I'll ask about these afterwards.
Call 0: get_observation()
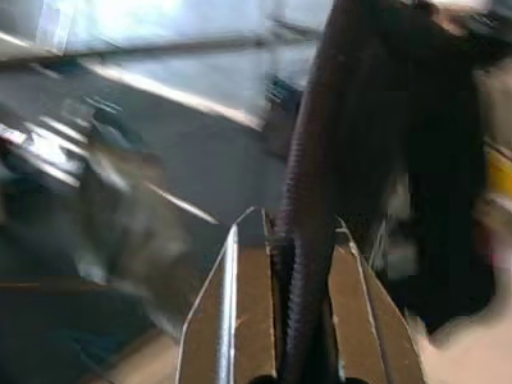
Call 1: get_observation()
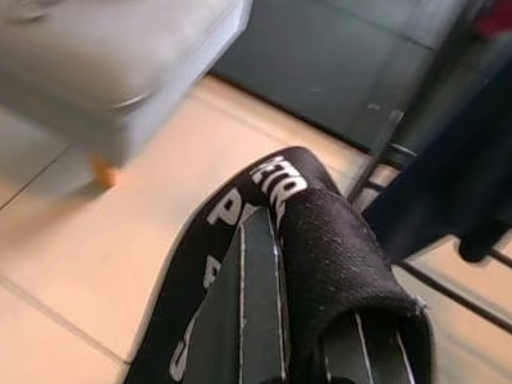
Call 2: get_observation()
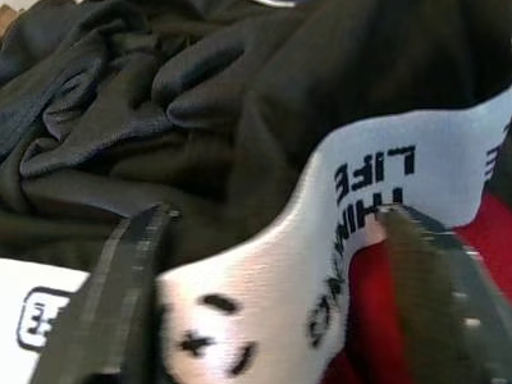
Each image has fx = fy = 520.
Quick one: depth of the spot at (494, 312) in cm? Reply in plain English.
The distance between the lens and the spot at (494, 312) is 7.4 centimeters.
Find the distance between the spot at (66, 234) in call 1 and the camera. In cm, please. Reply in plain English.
The photo places the spot at (66, 234) in call 1 at a depth of 95.2 centimeters.
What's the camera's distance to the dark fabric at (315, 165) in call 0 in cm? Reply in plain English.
Seen from the camera, the dark fabric at (315, 165) in call 0 lies at a depth of 9.0 centimeters.
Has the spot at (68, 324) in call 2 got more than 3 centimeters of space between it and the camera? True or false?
True
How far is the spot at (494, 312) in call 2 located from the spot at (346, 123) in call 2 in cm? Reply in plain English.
The vector from the spot at (494, 312) in call 2 to the spot at (346, 123) in call 2 has a length of 4.7 centimeters.
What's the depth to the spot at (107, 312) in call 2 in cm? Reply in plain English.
Relative to the camera, the spot at (107, 312) in call 2 sits at a depth of 7.4 centimeters.
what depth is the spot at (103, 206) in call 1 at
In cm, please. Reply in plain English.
Measured from the camera, the spot at (103, 206) in call 1 is 100.3 centimeters away.
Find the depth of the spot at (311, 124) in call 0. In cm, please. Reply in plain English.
Along the camera's viewing axis, the spot at (311, 124) in call 0 is 9.4 centimeters out.
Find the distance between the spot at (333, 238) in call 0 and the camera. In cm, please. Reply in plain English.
Looking through the camera, the spot at (333, 238) in call 0 is about 8.3 centimeters away.
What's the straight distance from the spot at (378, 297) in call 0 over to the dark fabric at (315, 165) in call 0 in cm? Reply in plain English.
The 3D distance between the spot at (378, 297) in call 0 and the dark fabric at (315, 165) in call 0 comes to 2.5 centimeters.
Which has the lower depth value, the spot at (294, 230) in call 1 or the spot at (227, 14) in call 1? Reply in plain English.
Looking at the spot at (294, 230) in call 1 and the spot at (227, 14) in call 1, the camera sits closer to the spot at (294, 230) in call 1.
